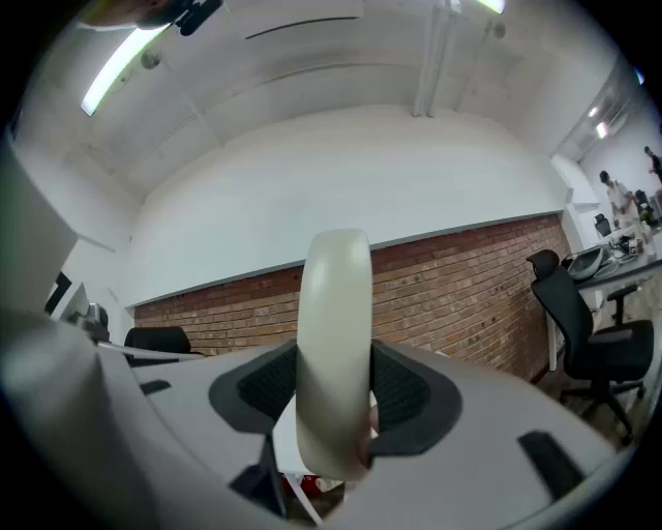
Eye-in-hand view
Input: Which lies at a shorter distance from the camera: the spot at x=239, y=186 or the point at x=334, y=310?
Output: The point at x=334, y=310, by the look of it.
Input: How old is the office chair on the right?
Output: Can't tell from the photo.
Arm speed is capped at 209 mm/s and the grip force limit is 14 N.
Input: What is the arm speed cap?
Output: 209 mm/s
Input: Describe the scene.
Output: A gripper holds a smooth, pale, rounded object upright in front of the camera, near a light-coloured table. Behind it is a wall that is white above and brick below, with black chairs on both sides. Desks and people can be seen in the background on the right.
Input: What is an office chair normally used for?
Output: Sitting at a desk.
